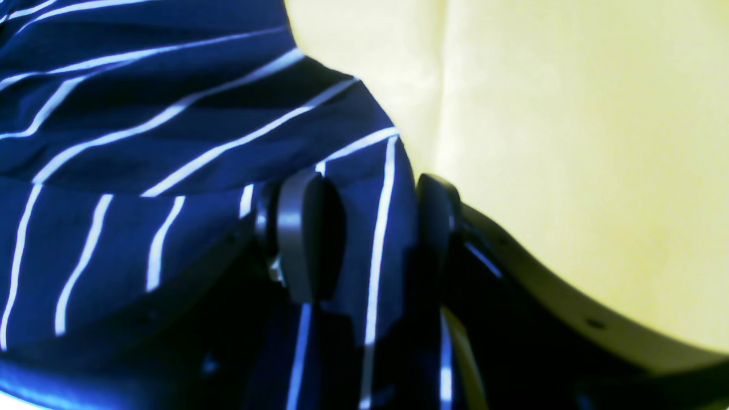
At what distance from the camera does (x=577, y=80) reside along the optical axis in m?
0.132

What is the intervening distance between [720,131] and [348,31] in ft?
0.539

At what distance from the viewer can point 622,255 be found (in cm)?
11.8

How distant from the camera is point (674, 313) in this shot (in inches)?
4.49

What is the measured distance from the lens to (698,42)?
0.456 feet

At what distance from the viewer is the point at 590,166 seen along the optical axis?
0.125 meters

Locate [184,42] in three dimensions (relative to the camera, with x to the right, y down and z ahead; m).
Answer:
(-0.069, -0.062, 0.118)

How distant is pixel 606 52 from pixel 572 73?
20 millimetres

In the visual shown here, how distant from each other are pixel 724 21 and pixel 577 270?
14.5 cm

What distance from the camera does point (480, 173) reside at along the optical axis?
12.3cm

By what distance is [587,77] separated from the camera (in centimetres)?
13.3

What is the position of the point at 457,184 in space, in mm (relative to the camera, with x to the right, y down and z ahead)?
(36, -8, 121)

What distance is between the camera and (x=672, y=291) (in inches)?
4.55

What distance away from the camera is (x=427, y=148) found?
12.3cm

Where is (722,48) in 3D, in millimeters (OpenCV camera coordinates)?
(164, -72, 139)

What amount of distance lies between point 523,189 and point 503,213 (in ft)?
0.043

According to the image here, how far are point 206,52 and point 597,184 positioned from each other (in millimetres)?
160

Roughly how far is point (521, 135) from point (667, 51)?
0.083 meters
